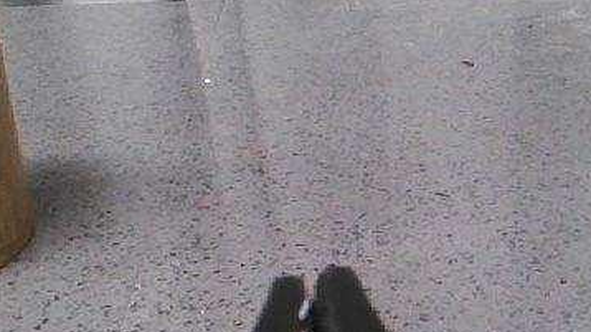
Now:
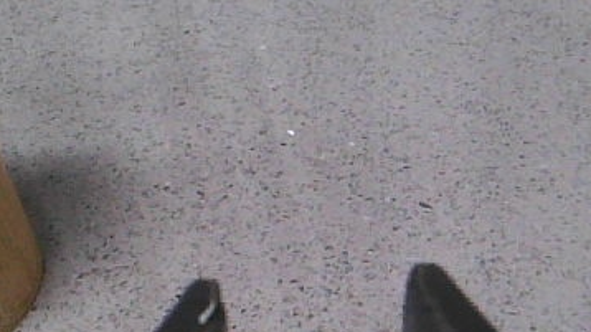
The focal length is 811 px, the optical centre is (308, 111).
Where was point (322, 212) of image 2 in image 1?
[333, 198]
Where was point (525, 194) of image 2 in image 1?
[549, 188]
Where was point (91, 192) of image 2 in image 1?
[93, 184]
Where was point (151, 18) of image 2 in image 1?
[172, 78]
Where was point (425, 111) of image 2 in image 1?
[441, 134]
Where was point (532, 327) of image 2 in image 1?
[562, 281]
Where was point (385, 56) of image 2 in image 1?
[401, 101]
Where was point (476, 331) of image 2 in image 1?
on the gripper
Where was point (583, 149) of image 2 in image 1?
out of view
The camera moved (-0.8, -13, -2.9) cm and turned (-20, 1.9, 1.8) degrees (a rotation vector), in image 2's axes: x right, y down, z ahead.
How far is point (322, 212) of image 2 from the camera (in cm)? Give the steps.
Match in image 1: (333, 198)
Lens distortion: small
With the camera's turn undone = (333, 198) rotated by (20, -1.9, -1.8) degrees = (304, -90)
Parallax in y = -90 - 212 = -302 px
Pixels from centre = -90 - 111 = -201 px
Depth = (focal length * move down - pixels from centre * move ahead) / parallax = (811 * (-13) - (-201) * (-2.9)) / (-302) = (-10543 - 582.9) / (-302) = -11125.9 / (-302) = 36.8 cm
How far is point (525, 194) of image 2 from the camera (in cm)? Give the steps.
Match in image 1: (549, 188)
Lens distortion: small
With the camera's turn undone = (549, 188) rotated by (20, -1.9, -1.8) degrees = (524, -107)
Parallax in y = -107 - 194 = -301 px
Pixels from centre = -107 - 111 = -218 px
Depth = (focal length * move down - pixels from centre * move ahead) / parallax = (811 * (-13) - (-218) * (-2.9)) / (-301) = (-10543 - 632.2) / (-301) = -11175.2 / (-301) = 37.1 cm
